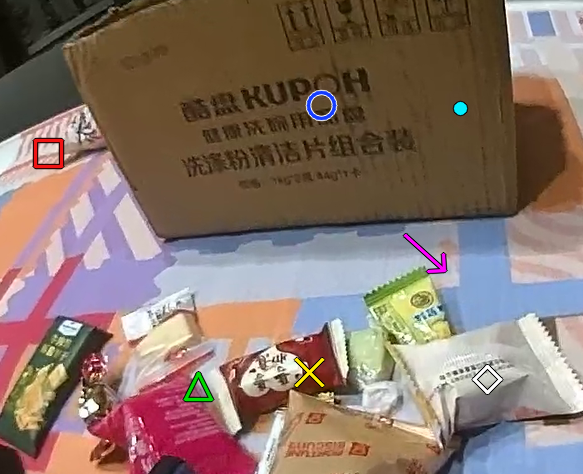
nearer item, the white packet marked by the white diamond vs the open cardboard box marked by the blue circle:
The white packet
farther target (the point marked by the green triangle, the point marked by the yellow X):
The point marked by the green triangle
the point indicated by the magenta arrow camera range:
24.2 centimeters
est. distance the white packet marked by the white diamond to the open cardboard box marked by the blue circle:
15.0 centimeters
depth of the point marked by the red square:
67.7 centimeters
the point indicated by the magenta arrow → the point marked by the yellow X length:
8.8 centimeters
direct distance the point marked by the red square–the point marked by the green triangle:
57.4 centimeters
